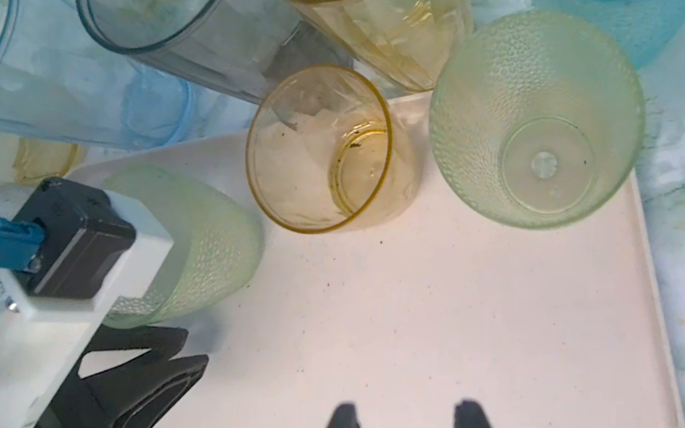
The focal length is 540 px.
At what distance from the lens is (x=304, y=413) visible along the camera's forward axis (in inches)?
12.66

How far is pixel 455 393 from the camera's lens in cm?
28.7

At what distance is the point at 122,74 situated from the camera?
0.32m

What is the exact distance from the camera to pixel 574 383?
263mm

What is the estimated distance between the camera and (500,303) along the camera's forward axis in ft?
0.92

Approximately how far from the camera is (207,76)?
0.24m

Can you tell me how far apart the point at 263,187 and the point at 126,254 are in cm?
7.0

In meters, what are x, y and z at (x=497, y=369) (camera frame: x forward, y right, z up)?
(0.279, 0.080, -0.071)

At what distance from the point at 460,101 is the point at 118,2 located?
160 mm

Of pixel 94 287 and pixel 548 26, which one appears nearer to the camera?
pixel 548 26

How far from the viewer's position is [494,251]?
0.28 meters

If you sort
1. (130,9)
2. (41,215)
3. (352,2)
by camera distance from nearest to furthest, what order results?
(352,2), (41,215), (130,9)

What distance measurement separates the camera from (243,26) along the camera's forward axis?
0.738 ft

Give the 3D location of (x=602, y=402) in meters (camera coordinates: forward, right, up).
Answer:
(0.257, 0.123, -0.082)

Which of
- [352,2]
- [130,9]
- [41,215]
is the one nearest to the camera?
[352,2]

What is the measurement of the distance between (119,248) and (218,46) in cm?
8.3

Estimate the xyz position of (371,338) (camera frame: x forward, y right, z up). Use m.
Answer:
(0.309, 0.018, -0.062)

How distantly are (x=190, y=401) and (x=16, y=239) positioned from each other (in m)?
0.18

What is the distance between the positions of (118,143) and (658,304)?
0.32m

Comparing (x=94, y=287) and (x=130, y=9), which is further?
(x=130, y=9)

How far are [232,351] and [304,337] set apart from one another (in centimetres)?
4.8

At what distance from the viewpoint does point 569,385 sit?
0.866 feet

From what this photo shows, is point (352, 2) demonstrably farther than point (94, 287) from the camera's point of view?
No
